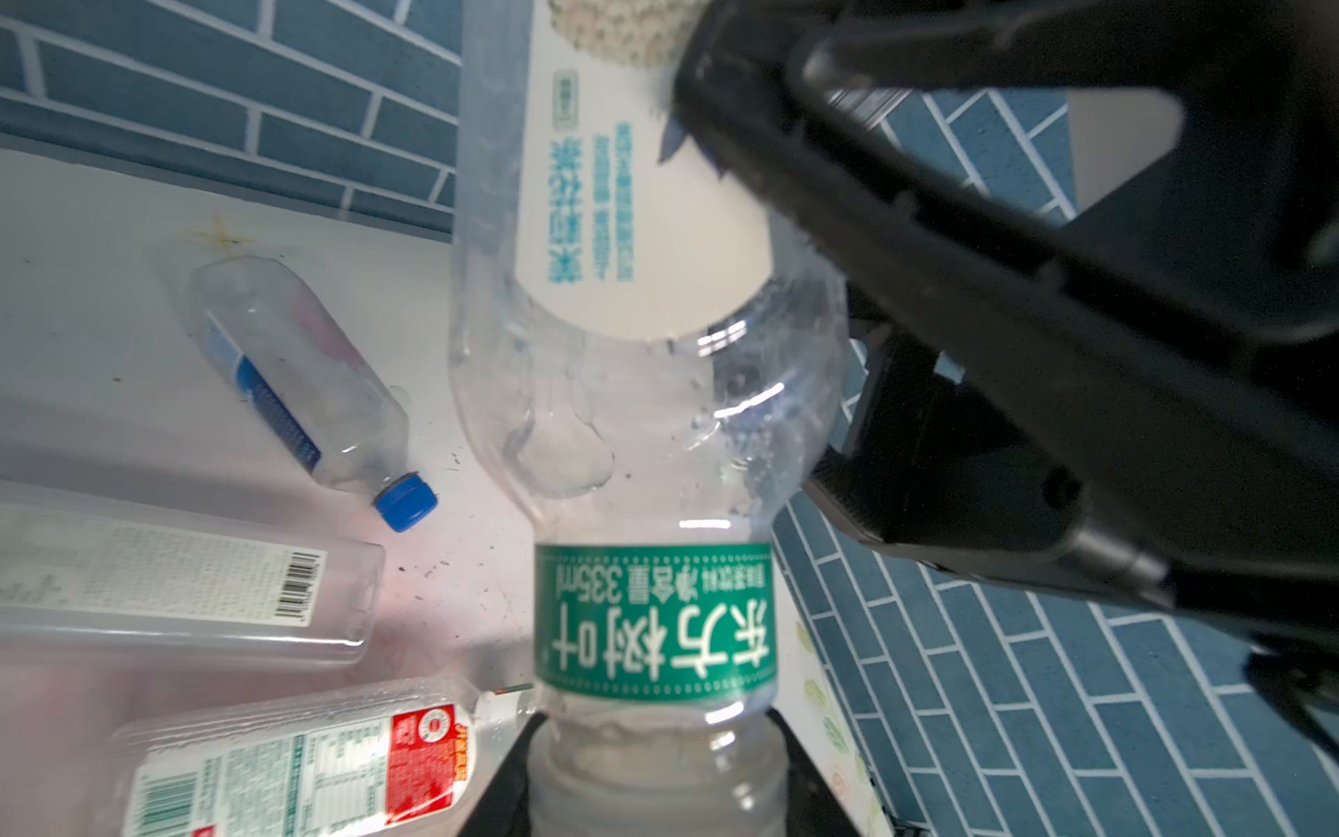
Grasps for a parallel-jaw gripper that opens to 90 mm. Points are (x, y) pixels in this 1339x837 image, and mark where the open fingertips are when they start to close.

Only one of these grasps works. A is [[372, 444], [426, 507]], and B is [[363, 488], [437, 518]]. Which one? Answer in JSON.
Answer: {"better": "B", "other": "finger_hits_object"}

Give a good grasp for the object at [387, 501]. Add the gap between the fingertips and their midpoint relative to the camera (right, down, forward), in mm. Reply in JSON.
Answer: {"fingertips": [[368, 486], [423, 543]], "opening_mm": 48, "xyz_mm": [-164, 35, 302]}

